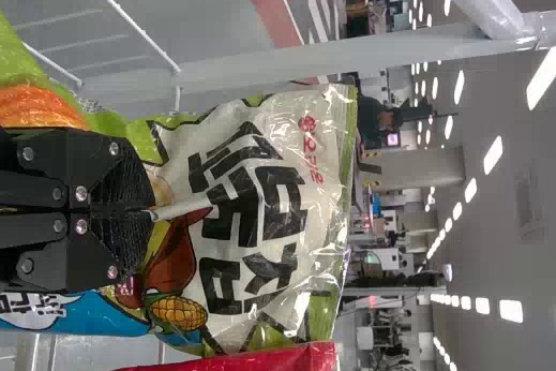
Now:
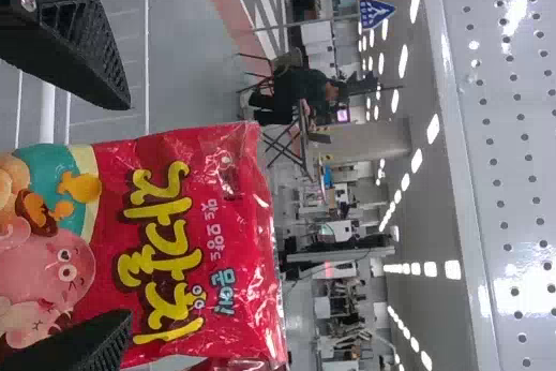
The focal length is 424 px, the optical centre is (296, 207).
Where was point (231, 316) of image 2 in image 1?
out of view
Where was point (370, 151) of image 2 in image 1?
[420, 179]
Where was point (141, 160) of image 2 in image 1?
out of view
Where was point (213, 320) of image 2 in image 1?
out of view
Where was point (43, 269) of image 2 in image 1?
out of view
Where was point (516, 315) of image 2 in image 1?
out of view
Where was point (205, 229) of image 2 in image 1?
out of view
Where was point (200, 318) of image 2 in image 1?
out of view
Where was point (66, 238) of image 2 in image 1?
out of view
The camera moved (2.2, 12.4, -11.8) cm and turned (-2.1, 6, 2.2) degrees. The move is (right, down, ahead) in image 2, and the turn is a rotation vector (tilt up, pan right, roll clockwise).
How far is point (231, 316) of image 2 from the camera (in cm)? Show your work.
Same point in image 1: out of view, so can't triangulate
Depth by eye ≈ 27.2 cm
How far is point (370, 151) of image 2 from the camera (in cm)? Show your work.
Same point in image 1: (420, 179)
Lens distortion: small
Corrected for the turn = (420, 179) rotated by (2.1, -6, -2.2) degrees = (372, 160)
Parallax in y = 160 - 151 = 9 px, too small to triangulate
Depth by eye ≈ 554.4 cm
